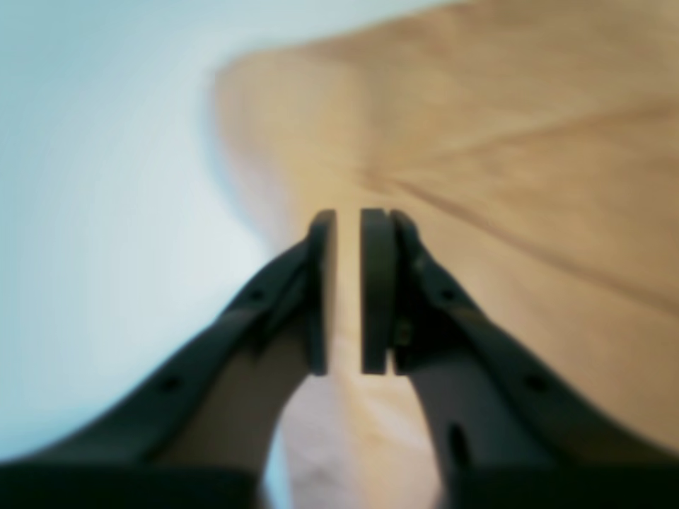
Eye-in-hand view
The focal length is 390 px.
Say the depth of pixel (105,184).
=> 0.210 m
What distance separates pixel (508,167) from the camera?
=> 0.162 m
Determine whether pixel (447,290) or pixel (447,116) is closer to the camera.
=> pixel (447,290)
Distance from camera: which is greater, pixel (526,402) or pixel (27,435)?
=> pixel (27,435)
